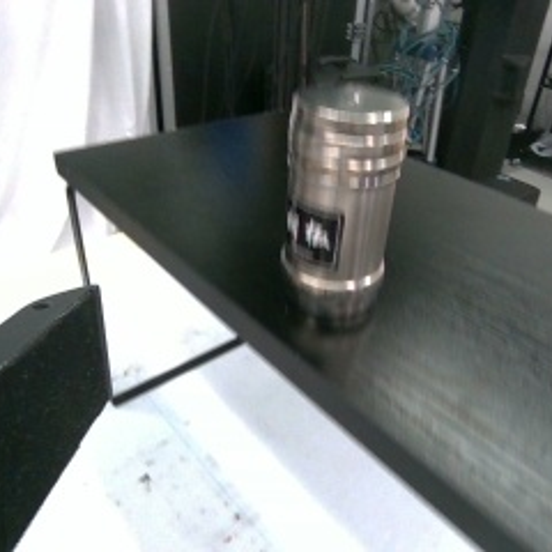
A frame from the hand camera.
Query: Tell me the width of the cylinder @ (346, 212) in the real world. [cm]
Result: 3.7 cm
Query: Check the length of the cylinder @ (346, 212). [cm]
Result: 9.1 cm
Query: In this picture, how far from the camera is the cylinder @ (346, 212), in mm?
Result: 172 mm
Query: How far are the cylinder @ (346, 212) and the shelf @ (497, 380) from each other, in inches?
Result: 3.1 in
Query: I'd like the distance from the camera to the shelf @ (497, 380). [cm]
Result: 17.4 cm
